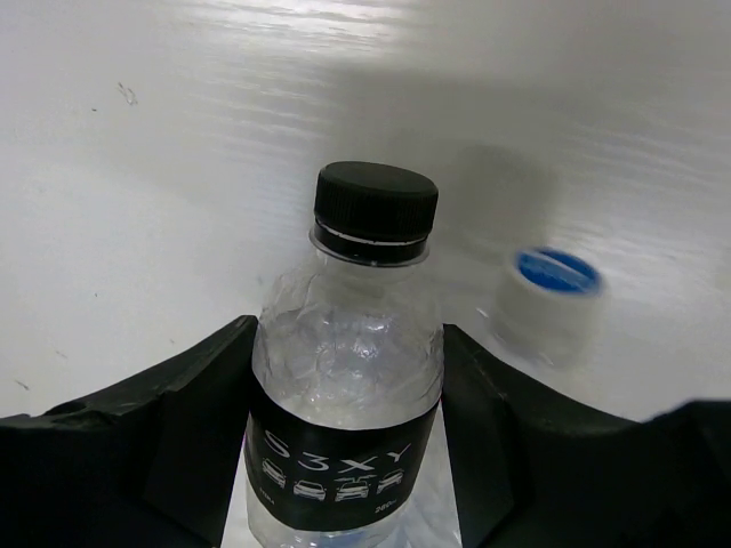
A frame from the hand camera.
Switching sharp focus from the black-capped bottle near 348,377 to the blue-capped bottle near 548,299, should the focus distance move farther or nearer?
farther
Suppose the blue-capped bottle near 548,299 gets bumped rightward in the photo. Does that move it toward the centre?
no
Wiping the photo from its left edge toward its right edge, which gets reached sooner, the black-capped bottle near 348,377 or the blue-capped bottle near 548,299?
the black-capped bottle
